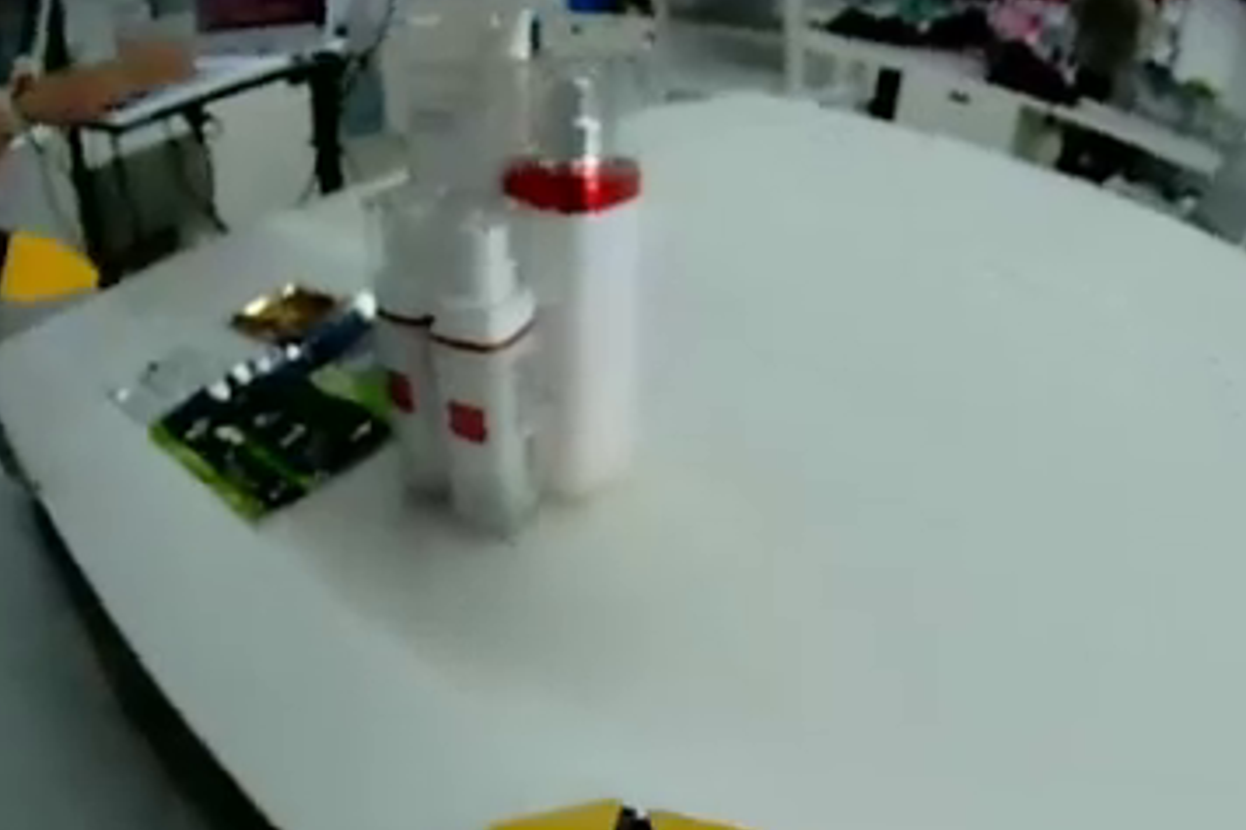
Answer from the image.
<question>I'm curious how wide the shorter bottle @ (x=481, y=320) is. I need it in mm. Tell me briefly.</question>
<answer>Looks like 29 mm.</answer>
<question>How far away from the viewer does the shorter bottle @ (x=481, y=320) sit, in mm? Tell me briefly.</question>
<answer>Roughly 223 mm from the viewpoint.</answer>
